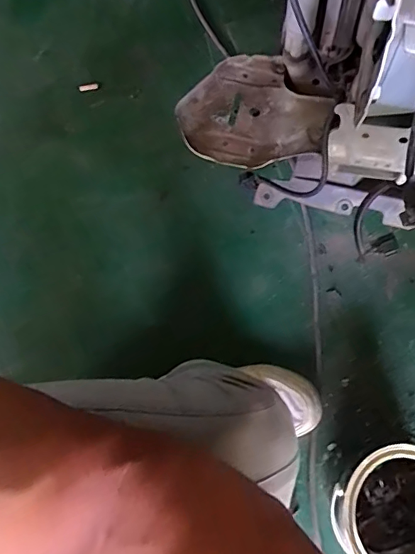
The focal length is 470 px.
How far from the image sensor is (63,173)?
0.88m

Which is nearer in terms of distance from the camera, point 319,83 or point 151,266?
point 319,83

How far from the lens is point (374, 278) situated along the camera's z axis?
32.37 inches

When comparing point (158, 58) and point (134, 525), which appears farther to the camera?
point (158, 58)

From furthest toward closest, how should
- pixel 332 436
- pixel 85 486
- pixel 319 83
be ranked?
pixel 332 436
pixel 319 83
pixel 85 486

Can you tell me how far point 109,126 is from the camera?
90.3 cm

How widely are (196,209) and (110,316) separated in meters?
0.24

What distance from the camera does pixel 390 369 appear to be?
0.79 m

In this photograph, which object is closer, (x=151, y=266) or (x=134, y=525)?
(x=134, y=525)

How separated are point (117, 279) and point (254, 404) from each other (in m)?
0.54

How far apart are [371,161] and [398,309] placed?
35.3cm

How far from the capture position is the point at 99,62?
916mm

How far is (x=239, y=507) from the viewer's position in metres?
0.25

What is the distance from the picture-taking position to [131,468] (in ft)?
0.86

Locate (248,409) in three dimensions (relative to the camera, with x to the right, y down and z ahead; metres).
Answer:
(0.031, 0.090, 0.349)

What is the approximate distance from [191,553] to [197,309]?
609 mm

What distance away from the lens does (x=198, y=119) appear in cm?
61.4

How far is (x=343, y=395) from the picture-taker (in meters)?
0.80

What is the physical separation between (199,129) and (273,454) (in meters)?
0.42

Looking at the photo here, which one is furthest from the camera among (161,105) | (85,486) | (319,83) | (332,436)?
(161,105)

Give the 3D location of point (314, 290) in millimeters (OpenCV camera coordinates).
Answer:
(190, 21, 827)

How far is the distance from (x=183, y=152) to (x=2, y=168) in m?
0.33

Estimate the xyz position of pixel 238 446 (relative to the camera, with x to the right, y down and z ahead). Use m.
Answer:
(0.023, 0.109, 0.334)
